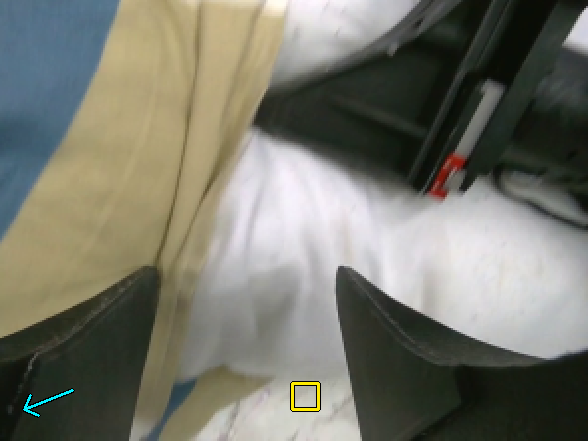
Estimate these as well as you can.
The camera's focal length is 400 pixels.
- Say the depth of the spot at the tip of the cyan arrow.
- Somewhere near 0.058 m.
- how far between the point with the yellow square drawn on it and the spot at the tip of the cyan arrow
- About 0.260 m, straight-line.
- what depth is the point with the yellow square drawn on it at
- It's about 0.292 m away.
